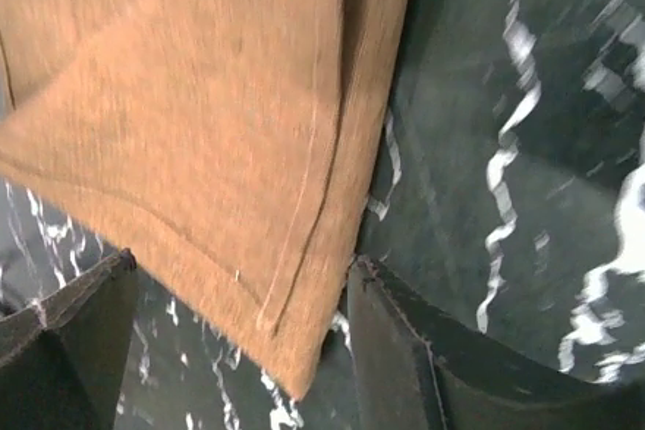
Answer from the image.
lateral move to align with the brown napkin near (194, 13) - Left: 1.8 cm.
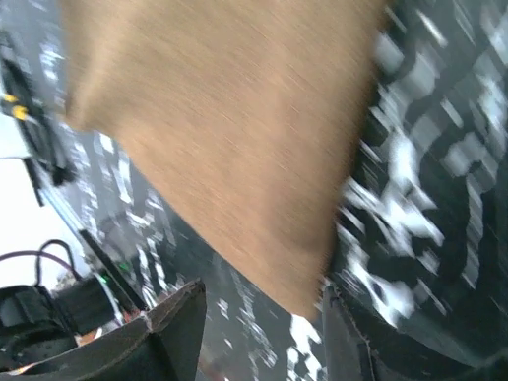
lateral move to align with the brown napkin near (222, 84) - Left: 1.6 cm.
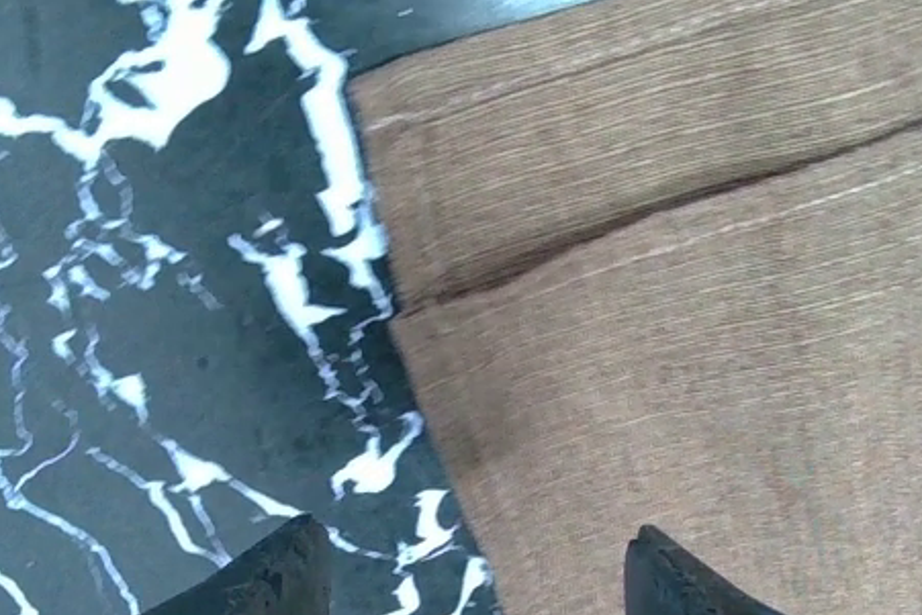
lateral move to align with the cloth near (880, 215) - Right: 7.4 cm.
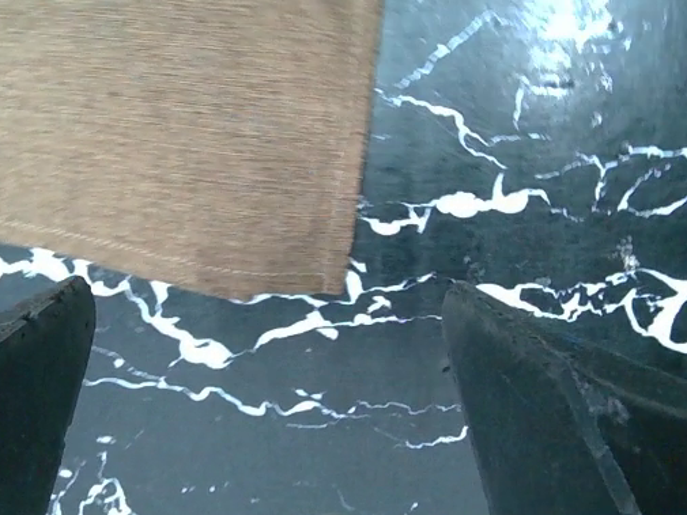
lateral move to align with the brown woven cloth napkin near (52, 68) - Left: 8.0 cm.
